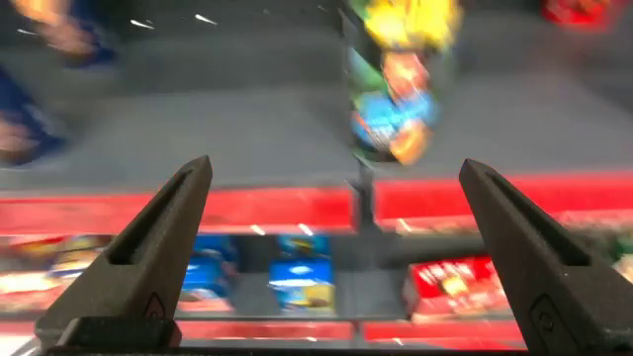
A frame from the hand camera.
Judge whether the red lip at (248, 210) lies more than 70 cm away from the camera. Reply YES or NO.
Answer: NO
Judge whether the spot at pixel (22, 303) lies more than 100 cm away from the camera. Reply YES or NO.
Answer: NO
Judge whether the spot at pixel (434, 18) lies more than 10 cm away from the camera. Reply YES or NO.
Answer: YES
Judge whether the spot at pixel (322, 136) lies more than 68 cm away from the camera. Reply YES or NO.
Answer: NO
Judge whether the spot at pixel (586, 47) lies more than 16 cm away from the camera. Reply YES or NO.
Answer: YES
